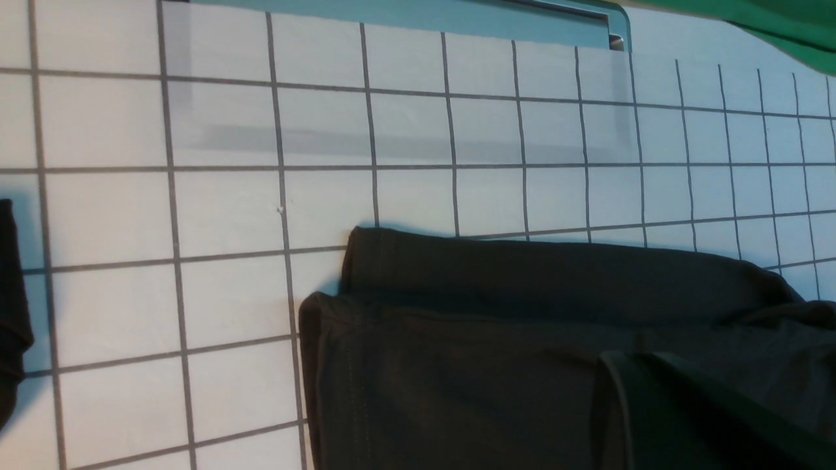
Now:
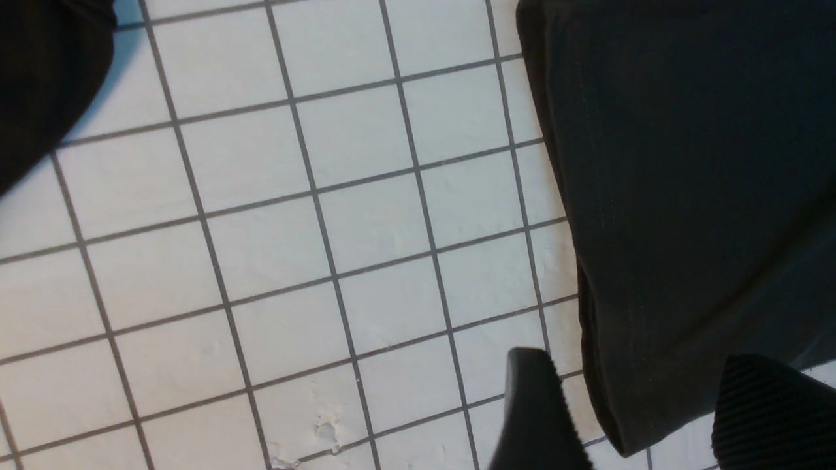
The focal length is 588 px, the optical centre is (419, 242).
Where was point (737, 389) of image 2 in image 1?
on the gripper
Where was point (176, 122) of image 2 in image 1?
out of view
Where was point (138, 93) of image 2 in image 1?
[24, 444]
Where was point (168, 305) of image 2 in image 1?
out of view
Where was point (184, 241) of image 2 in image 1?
out of view
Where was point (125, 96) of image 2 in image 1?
[8, 448]
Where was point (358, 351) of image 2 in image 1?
out of view
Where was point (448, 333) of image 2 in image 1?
out of view
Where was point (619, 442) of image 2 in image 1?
out of view
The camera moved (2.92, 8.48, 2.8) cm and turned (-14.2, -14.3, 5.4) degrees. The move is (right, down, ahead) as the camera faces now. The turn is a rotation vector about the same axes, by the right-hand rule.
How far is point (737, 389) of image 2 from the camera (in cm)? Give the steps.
In image 1: it moves with the camera, so can't triangulate
Estimated depth ≈ 10.9 cm
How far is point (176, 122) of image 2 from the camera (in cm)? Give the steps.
In image 1: out of view, so can't triangulate
Estimated depth ≈ 23.7 cm
